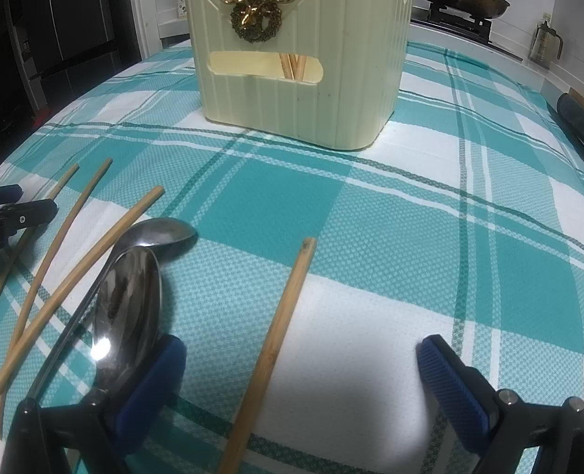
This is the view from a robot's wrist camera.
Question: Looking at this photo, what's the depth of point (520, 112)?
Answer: Depth: 29.1 cm.

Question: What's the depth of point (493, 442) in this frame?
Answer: It's 4.2 cm away.

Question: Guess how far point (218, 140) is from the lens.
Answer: It's roughly 20.8 cm from the lens.

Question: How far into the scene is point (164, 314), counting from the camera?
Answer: The camera is 11.8 cm from point (164, 314).

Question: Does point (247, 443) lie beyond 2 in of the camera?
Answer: yes

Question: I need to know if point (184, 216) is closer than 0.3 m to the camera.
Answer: yes

